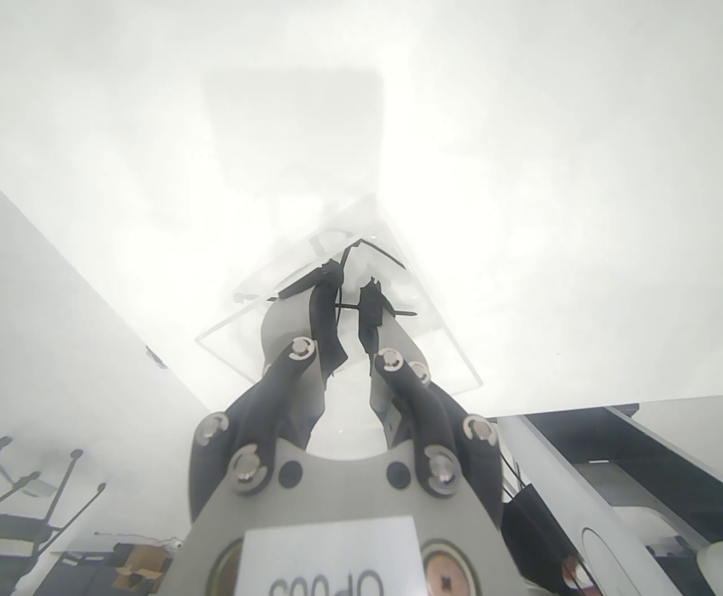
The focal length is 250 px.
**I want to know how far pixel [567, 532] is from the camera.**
433 mm

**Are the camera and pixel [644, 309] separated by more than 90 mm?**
yep

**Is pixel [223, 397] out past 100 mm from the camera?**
yep

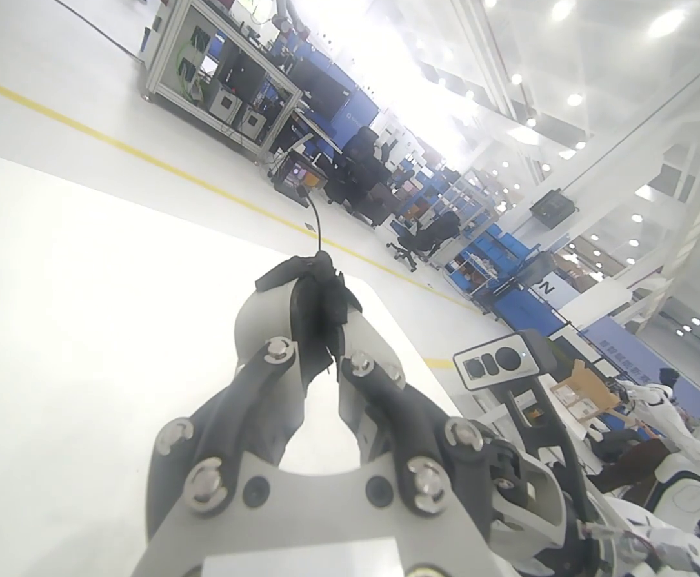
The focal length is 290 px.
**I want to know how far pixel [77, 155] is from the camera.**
1396 mm

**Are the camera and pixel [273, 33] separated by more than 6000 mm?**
nope

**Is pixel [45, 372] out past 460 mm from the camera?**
nope

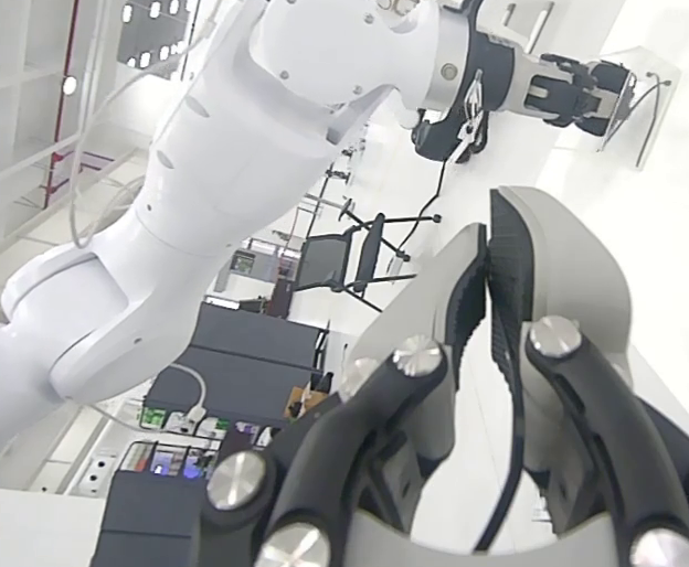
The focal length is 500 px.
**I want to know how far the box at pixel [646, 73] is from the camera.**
363 mm

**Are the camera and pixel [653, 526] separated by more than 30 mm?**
yep

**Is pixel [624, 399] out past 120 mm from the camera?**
nope

